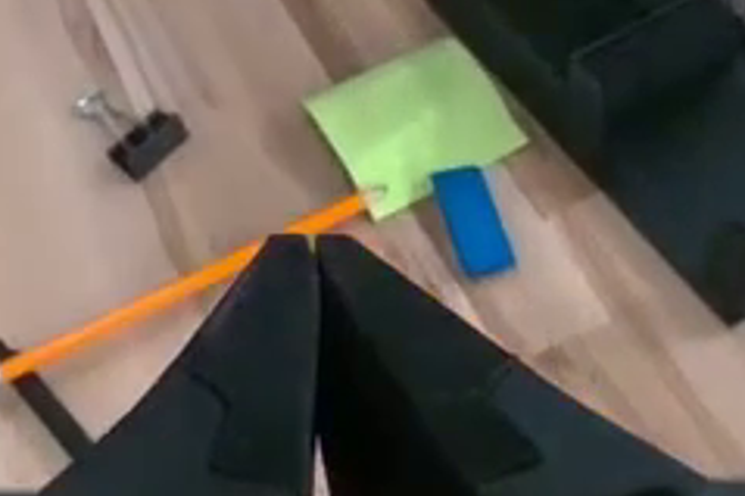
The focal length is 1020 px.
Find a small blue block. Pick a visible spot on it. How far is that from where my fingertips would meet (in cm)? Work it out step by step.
Where the fingertips would meet: pixel (327, 274), depth ~ 10.9 cm
Small blue block: pixel (481, 248), depth ~ 39.4 cm
Ahead = object depth - fingertip depth = 39.4 - 10.9 = 28.5 cm
Right of the fingertips ~ 8.8 cm
Down from the fingertips ~ 3.8 cm
Distance = sqrt(ahead**2 + right**2 + down**2) = sqrt(28.5**2 + 8.8**2 + 3.8**2) = 30.1 cm
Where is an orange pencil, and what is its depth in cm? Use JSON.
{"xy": [141, 304], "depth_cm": 39.2}
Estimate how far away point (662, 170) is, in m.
0.410
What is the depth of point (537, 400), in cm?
6.8
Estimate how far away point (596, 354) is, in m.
0.366
